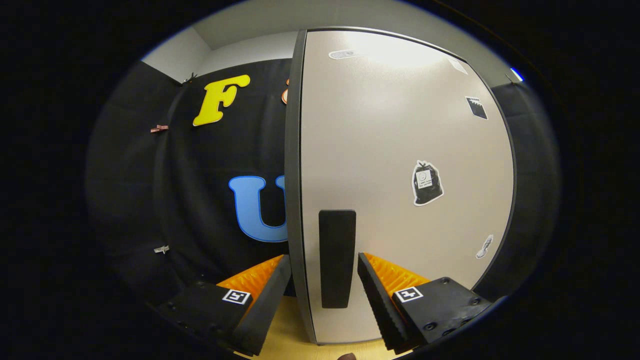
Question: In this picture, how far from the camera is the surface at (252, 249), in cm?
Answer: 63.9

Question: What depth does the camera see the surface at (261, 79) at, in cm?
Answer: 61.6

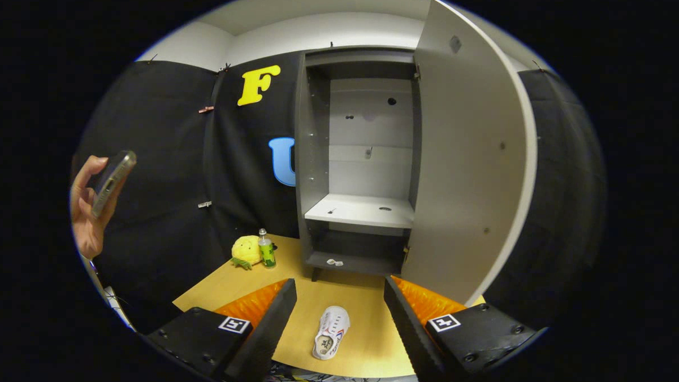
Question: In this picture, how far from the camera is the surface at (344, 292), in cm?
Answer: 59.2

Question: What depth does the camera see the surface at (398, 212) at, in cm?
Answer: 59.9

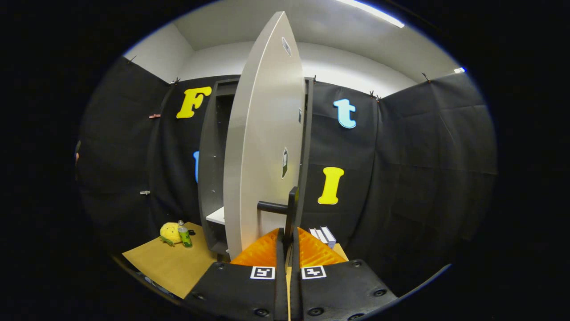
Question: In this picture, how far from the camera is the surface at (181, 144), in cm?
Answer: 88.7

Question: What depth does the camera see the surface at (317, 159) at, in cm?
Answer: 105.7

